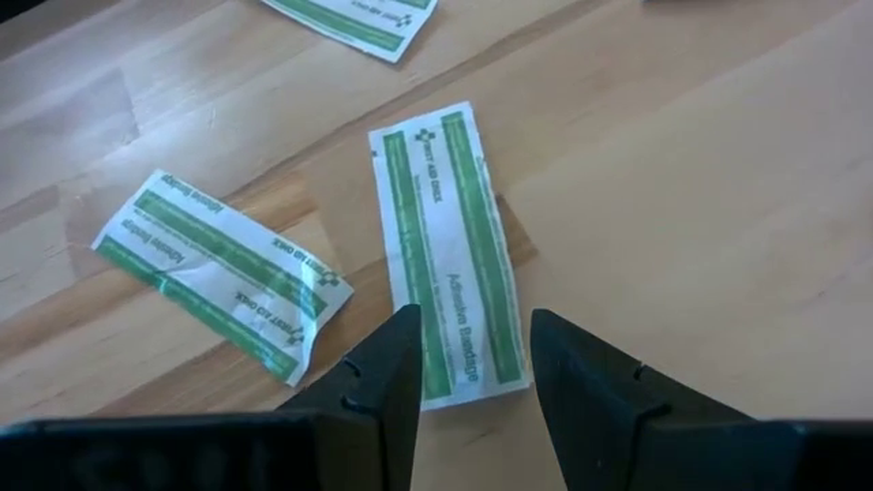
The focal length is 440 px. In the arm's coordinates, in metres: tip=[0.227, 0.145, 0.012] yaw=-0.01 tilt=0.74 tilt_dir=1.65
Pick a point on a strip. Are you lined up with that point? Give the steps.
Strip: at (444, 246)
Going straight down, the gripper lands at: (481, 333)
Offset right in the image: about -0.009 m
Offset up in the image: about 0.026 m
Image right, in the arm's axes = (cos(yaw), sin(yaw)) = (cos(-0.01), sin(-0.01)) = (1.000, -0.010)
Image up, in the arm's axes = (-sin(yaw), cos(yaw)) = (0.010, 1.000)
Move = offset right * image right + offset up * image up = -0.009 * (1.000, -0.010) + 0.026 * (0.010, 1.000) = (-0.009, 0.026) m
Goal = tip + move = (0.227, 0.145) + (-0.009, 0.026) = (0.218, 0.171) m
Length of the move = sqrt((-0.009)^2 + 0.026^2) = 0.028 m
Lined up (within 0.02 m)? 0.028 >= 0.02, so no
